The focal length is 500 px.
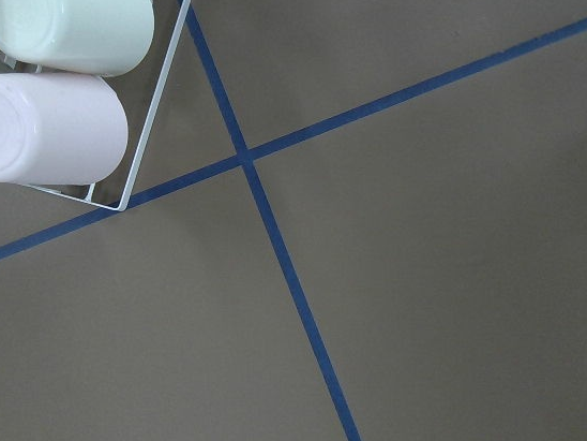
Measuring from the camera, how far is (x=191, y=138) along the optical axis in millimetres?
417

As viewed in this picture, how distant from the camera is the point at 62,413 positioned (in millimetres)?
406

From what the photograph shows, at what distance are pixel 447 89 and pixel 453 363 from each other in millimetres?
225

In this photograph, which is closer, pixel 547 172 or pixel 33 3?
pixel 33 3

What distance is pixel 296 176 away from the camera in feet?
1.364

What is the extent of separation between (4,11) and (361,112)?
265 mm

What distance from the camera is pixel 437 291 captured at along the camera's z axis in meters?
0.412

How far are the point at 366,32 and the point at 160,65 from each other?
6.99 inches

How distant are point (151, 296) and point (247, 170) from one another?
132 mm

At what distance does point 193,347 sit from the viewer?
16.11 inches

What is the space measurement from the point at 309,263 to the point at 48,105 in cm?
22.8

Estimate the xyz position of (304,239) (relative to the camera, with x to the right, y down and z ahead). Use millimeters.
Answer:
(9, 16, 413)

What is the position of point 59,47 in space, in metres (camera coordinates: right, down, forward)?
(-0.131, -0.096, 0.273)

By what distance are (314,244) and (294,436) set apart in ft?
0.512

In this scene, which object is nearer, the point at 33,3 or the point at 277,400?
the point at 33,3

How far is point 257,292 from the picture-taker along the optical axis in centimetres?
41.2

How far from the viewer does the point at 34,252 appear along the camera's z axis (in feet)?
1.354

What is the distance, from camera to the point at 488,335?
41.0 cm

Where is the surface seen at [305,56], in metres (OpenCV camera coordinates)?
(0.010, -0.139, 0.421)

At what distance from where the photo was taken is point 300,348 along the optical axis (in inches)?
16.12

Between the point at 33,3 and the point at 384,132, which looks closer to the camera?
the point at 33,3
